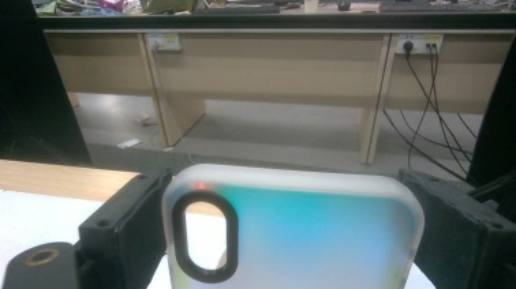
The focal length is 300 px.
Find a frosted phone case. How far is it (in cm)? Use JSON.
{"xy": [324, 232], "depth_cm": 8.1}
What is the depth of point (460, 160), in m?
1.517
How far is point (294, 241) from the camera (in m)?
0.082
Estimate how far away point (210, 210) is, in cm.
37.1
